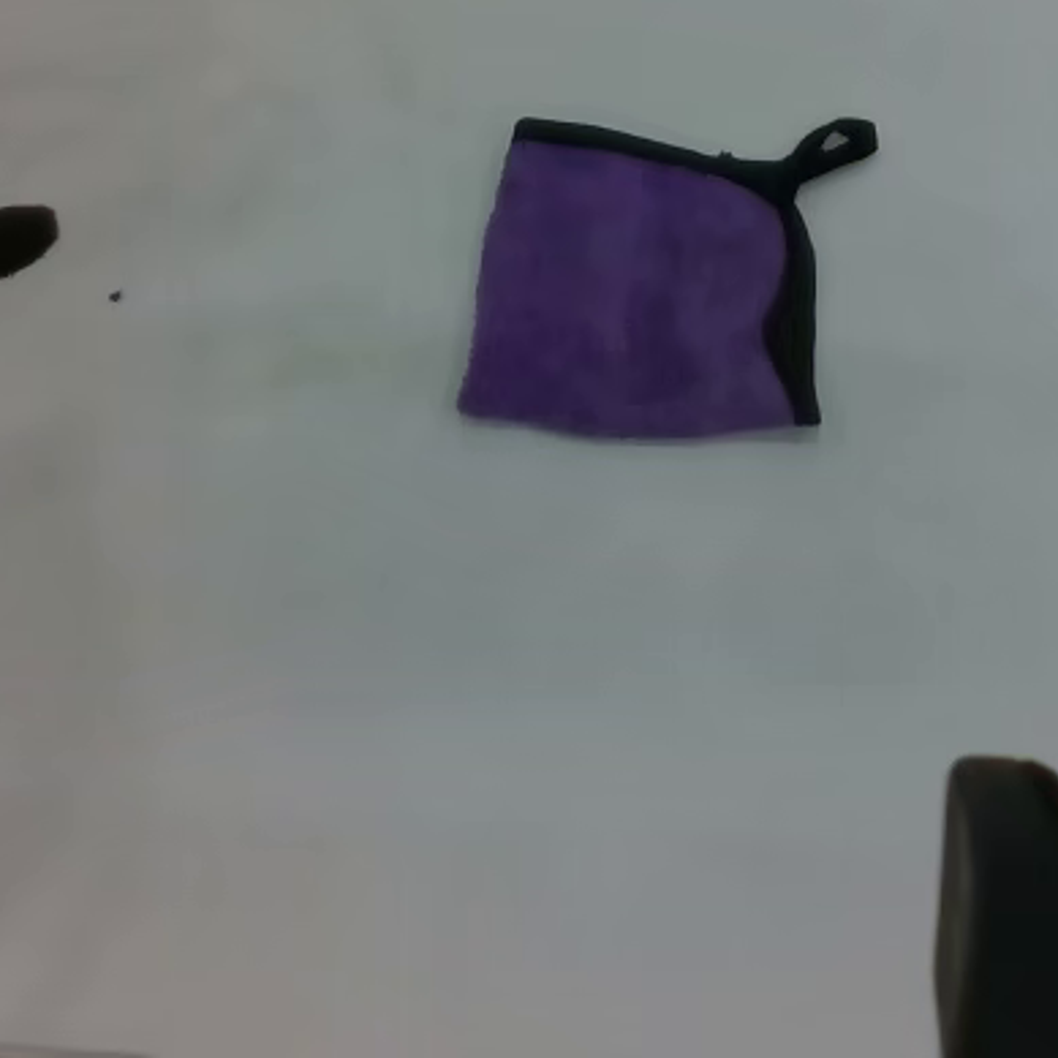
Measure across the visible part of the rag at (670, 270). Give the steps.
Physical span ≈ 11.5 cm
Opposite edges: (486, 241), (813, 293)
Span in the image = sqrt((813 - 486)^2 + (293 - 241)^2) = 331 px
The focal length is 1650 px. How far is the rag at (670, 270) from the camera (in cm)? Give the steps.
Distance = focal length * physical span / span in the image = 1650 * 11.5 / 331 = 57.3 cm
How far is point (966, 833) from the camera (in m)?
0.111
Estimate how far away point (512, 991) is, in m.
0.454
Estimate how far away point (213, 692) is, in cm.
49.8
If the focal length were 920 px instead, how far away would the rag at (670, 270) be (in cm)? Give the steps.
Distance = focal length * physical span / span in the image = 920 * 11.5 / 331 = 32.0 cm
